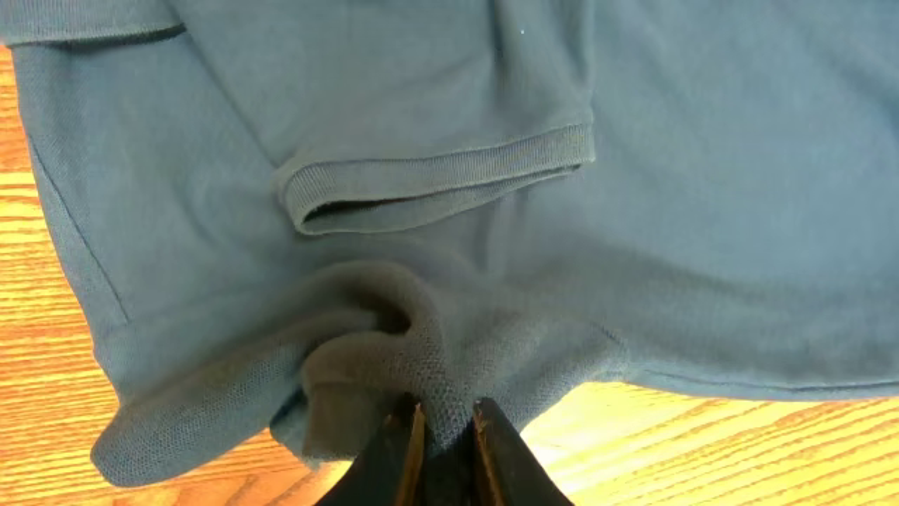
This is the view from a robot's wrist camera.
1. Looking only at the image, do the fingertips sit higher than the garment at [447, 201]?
No.
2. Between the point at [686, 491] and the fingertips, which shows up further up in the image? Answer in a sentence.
In the image, the fingertips appear further up.
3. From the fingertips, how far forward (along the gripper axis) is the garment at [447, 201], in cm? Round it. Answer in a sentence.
The gripper's remaining advance to be level with the garment at [447, 201] is 15 cm.
